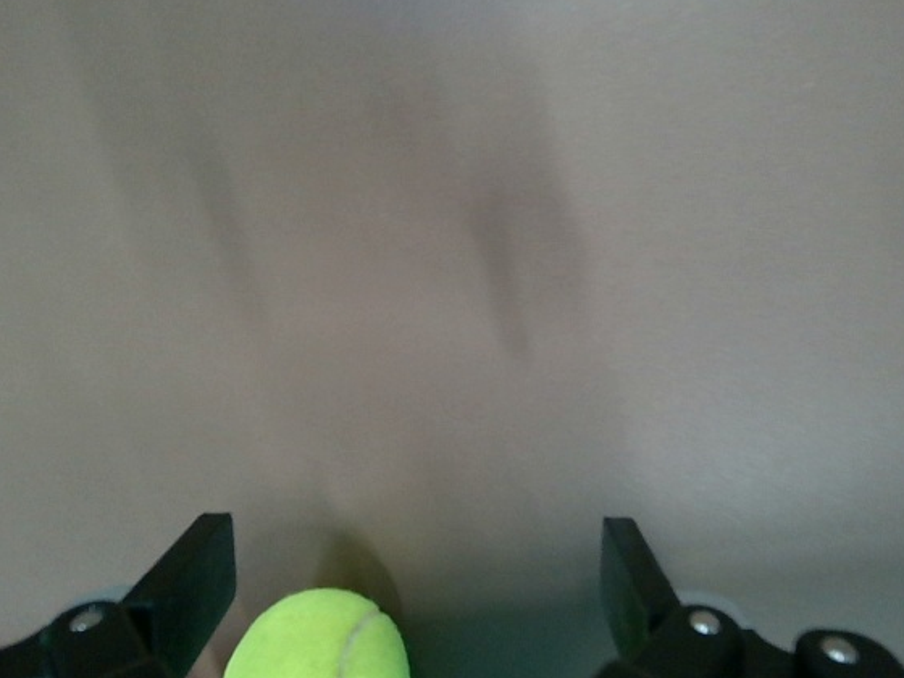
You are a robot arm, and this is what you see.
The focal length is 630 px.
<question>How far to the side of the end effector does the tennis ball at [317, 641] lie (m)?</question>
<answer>0.038 meters to the left</answer>
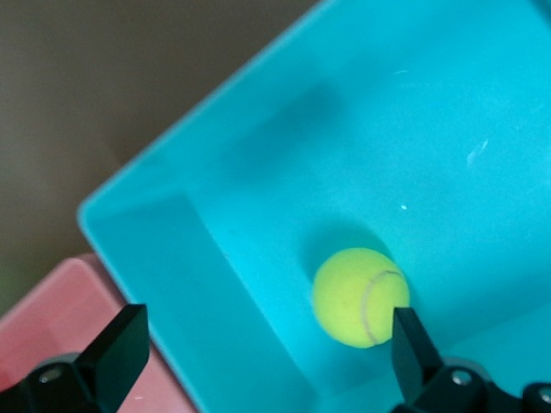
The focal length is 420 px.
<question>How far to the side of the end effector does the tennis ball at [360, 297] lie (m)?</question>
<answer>0.049 meters to the right</answer>
